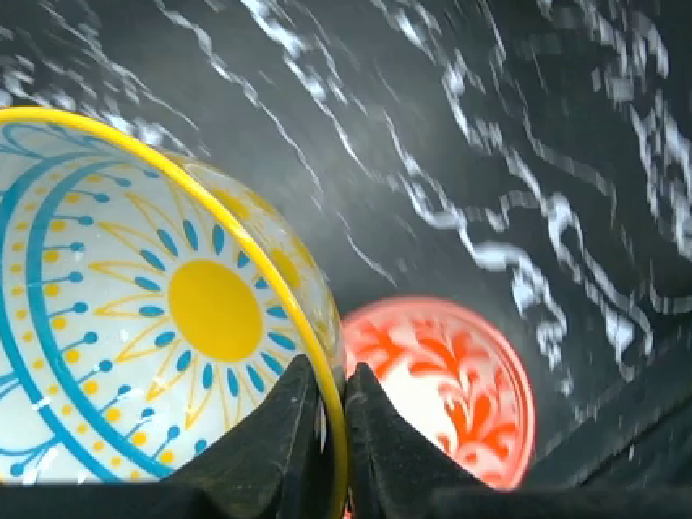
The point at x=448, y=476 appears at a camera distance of seventy-nine millimetres.
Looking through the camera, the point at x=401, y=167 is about three hundred sixty-three millimetres away.
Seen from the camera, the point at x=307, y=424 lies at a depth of one hundred one millimetres.
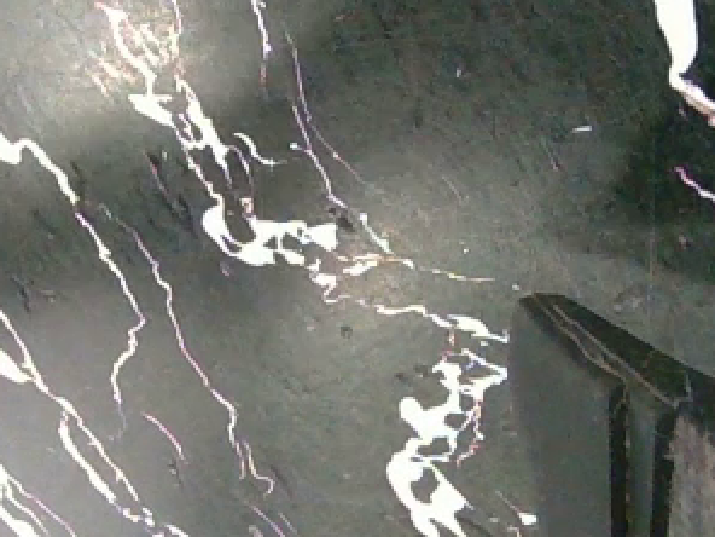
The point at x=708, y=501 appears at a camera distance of eighty-eight millimetres.
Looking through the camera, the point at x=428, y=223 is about one hundred seventy-five millimetres away.
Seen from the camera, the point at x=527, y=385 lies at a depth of one hundred forty-six millimetres.
